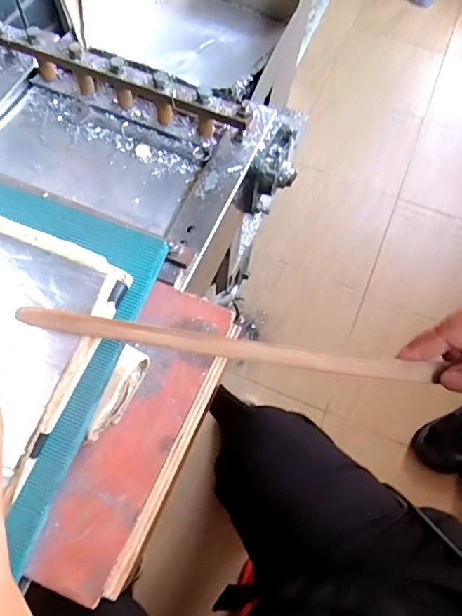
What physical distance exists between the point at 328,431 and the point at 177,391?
0.709 meters

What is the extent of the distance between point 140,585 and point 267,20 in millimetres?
993

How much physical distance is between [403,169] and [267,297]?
0.587 meters

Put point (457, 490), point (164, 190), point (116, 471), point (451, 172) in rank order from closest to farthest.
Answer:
point (116, 471) < point (164, 190) < point (457, 490) < point (451, 172)

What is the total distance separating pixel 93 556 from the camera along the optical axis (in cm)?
32.6

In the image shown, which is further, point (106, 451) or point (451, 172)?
point (451, 172)

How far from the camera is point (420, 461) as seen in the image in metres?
0.964

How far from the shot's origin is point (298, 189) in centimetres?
124.3

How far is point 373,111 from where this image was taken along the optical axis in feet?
4.745

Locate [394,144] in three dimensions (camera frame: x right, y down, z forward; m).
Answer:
(0.479, -0.479, 1.383)

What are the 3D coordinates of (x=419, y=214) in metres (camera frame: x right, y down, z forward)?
(0.508, -0.252, 1.268)

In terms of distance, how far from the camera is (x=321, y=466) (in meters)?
0.490

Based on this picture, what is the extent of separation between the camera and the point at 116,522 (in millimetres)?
336

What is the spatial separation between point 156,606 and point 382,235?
1018 millimetres

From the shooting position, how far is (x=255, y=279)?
45.33 inches

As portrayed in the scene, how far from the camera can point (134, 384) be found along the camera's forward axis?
1.207 ft

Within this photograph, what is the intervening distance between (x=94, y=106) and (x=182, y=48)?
198 millimetres

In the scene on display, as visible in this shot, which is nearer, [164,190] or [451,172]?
[164,190]

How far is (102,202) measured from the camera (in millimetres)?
469

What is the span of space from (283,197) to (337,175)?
21.8 centimetres

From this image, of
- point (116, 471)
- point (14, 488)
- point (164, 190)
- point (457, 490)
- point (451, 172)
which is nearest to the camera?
point (14, 488)

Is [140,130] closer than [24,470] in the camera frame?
No

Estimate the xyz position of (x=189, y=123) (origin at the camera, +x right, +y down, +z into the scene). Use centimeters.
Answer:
(-4.5, -20.2, 51.7)
